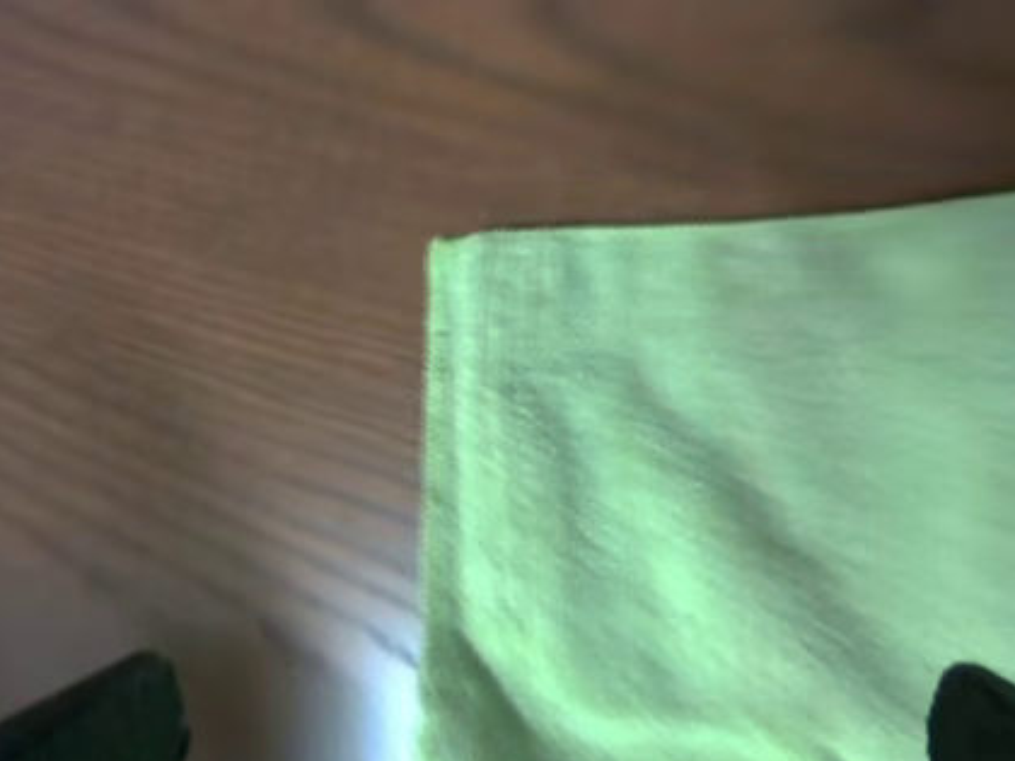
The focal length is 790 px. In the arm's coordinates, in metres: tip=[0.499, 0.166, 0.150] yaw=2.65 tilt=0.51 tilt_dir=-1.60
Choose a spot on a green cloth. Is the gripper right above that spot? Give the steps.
Green cloth: pixel (849, 450)
Where the gripper would land: (670, 554)
Offset right in the picture ≈ 0.054 m
Offset up in the picture ≈ 0.033 m
Picture right, in the arm's axes = (cos(yaw), sin(yaw)) = (cos(2.65), sin(2.65)) = (-0.882, 0.472)
Picture up, in the arm's axes = (-sin(yaw), cos(yaw)) = (-0.472, -0.882)
Move = offset right · picture right + offset up · picture up = 0.054 · (-0.882, 0.472) + 0.033 · (-0.472, -0.882) = (-0.063, -0.004) m
Target = tip + move = (0.499, 0.166) + (-0.063, -0.004) = (0.436, 0.162) m
Distance to move = √((-0.063)² + (-0.004)²) = 0.063 m
Lined up (within 0.02 m)? 0.063 ≥ 0.02, so no
